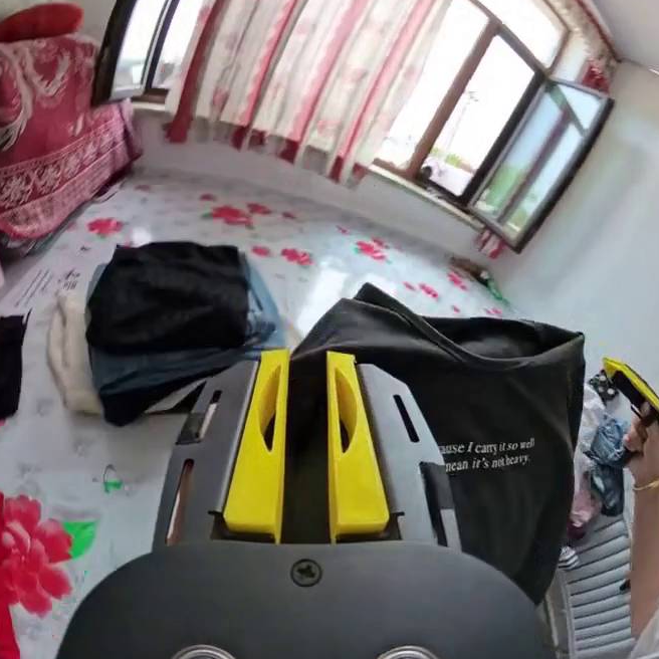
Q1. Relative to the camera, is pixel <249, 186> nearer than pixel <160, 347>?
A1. nope

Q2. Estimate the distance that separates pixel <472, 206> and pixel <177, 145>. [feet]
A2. 7.4 feet

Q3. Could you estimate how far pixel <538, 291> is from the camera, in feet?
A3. 6.4 feet

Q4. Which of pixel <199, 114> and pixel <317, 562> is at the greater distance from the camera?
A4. pixel <199, 114>

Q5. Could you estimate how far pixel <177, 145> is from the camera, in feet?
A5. 4.3 feet

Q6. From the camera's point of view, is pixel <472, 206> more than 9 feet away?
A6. nope

